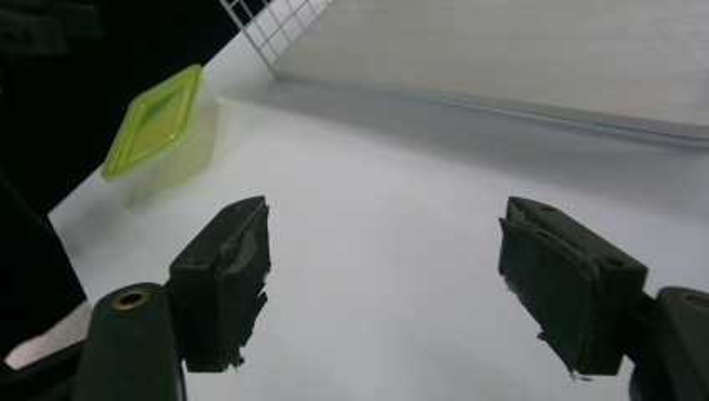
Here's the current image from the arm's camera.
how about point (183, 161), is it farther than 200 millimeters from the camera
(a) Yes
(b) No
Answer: (a)
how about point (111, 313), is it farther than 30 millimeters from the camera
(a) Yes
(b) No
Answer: (a)
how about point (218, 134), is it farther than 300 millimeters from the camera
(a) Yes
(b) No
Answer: (a)
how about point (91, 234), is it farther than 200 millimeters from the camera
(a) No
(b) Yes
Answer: (b)
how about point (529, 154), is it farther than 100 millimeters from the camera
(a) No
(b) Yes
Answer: (b)
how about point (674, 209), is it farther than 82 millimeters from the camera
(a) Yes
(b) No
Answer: (a)
